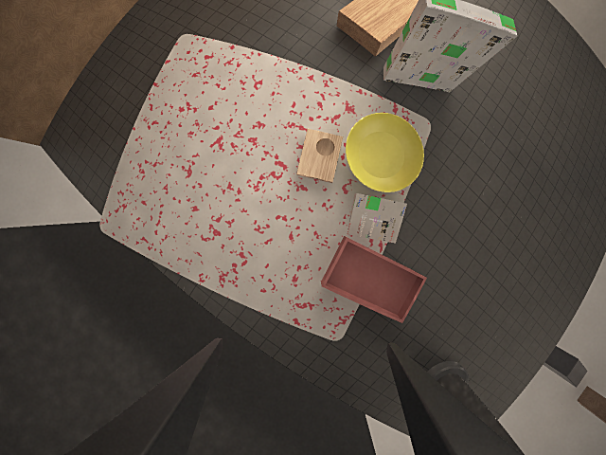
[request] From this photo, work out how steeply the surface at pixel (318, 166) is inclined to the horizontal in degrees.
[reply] 0 deg.
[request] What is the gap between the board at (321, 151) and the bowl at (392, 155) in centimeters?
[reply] 1 cm.
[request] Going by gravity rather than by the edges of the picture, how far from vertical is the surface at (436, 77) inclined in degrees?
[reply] 0 deg.
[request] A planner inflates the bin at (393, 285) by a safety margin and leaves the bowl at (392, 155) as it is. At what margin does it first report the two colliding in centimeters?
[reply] 7 cm.
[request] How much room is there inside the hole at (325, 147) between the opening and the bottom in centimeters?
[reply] 1 cm.
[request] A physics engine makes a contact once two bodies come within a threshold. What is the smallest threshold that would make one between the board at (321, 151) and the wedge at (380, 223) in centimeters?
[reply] 4 cm.
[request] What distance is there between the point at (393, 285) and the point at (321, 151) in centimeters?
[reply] 22 cm.
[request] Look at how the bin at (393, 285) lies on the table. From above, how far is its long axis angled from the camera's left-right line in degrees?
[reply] 26 deg.
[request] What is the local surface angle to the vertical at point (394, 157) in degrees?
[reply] 90 deg.
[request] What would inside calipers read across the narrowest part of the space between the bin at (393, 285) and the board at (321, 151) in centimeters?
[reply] 8 cm.
